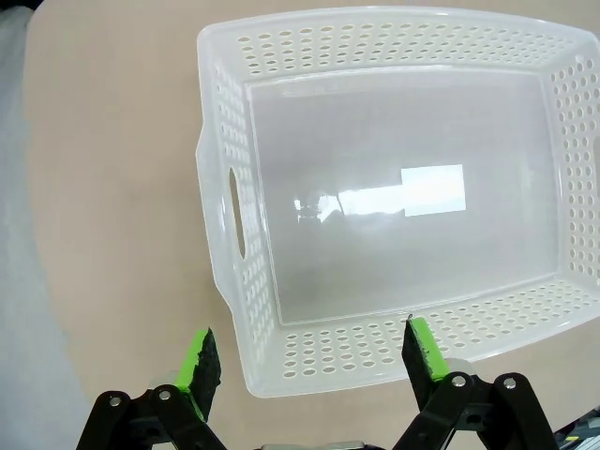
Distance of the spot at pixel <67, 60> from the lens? It's roughly 22.8 cm from the lens.
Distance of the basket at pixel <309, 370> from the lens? It's roughly 19.5 cm from the lens.
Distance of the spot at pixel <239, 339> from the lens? It's roughly 17.8 cm from the lens.
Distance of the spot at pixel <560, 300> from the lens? It's roughly 20.7 cm from the lens.
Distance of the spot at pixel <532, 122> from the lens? It's roughly 23.0 cm from the lens.
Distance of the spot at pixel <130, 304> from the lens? It's roughly 25.2 cm from the lens.
